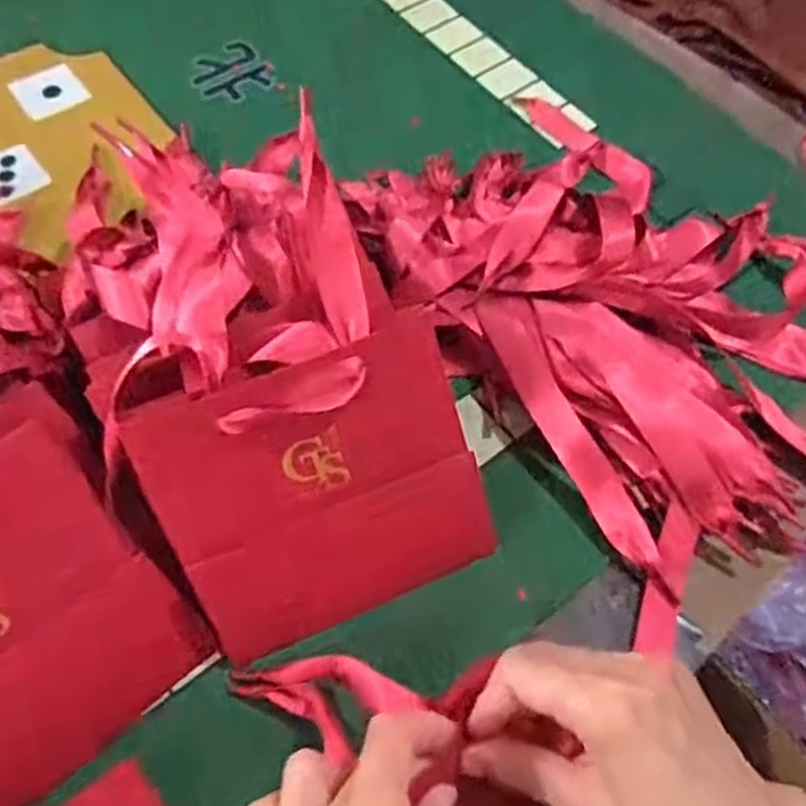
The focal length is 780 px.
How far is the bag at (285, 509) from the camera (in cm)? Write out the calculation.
Opposite edges: (165, 536), (462, 429)
Real size ≈ 14.7 cm
Size in the image = √((462 - 165)² + (536 - 429)²) = 316 px
Distance = focal length × real size / size in the image = 780 × 14.7 / 316 = 36.3 cm
